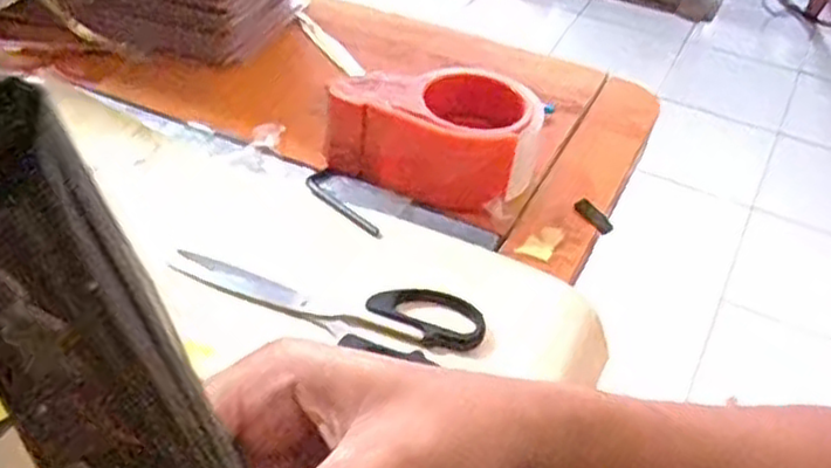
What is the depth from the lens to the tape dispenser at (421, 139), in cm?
57.6
